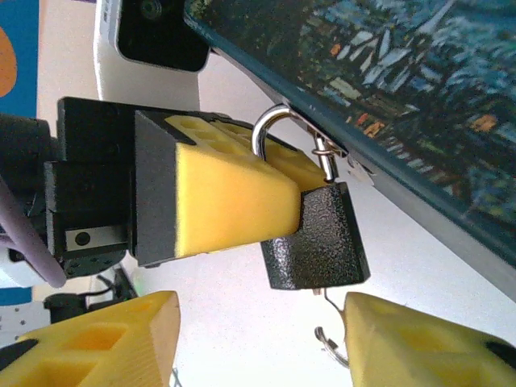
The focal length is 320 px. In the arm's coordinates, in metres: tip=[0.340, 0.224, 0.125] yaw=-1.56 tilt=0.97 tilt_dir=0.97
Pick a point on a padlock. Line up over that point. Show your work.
Padlock: at (323, 255)
Spot straight below the gripper: (425, 262)
Gap right in the picture ≈ 0.014 m, ignoring height (the point only appears left of the landing spot because of the viewpoint)
Gap up in the picture ≈ 0.016 m
Picture right, in the arm's axes = (cos(yaw), sin(yaw)) = (cos(-1.56), sin(-1.56)) = (0.011, -1.000)
Picture up, in the arm's axes = (-sin(yaw), cos(yaw)) = (1.000, 0.011)
Move = gap right * picture right + gap up * picture up = 0.014 * (0.011, -1.000) + 0.016 * (1.000, 0.011) = (0.016, -0.014) m
Target = tip + move = (0.340, 0.224) + (0.016, -0.014) = (0.356, 0.210) m
Length of the move = sqrt(0.016^2 + (-0.014)^2) = 0.021 m
Lined up before moving (within 0.02 m)? 0.021 >= 0.02, so no
